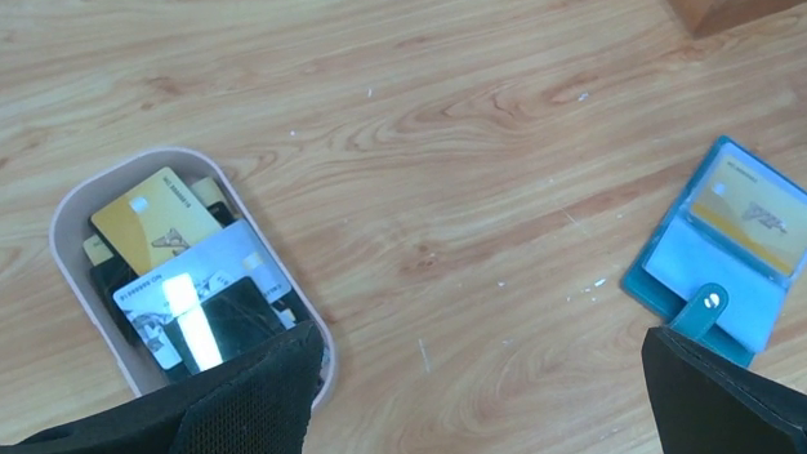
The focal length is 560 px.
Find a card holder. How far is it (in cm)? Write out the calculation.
Position in the image: (730, 250)
Endpoints: (669, 210), (788, 291)
Apparent size = sqrt((788 - 669)^2 + (291 - 210)^2) = 144 px
True size ≈ 10.3 cm
Depth = focal length * true size / apparent size = 560 * 10.3 / 144 = 40.1 cm
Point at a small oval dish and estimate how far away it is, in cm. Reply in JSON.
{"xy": [70, 208], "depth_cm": 32.2}
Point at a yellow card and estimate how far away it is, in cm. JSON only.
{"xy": [756, 219], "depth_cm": 40.2}
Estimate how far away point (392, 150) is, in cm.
40.4
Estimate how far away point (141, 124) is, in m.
0.386
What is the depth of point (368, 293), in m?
0.369
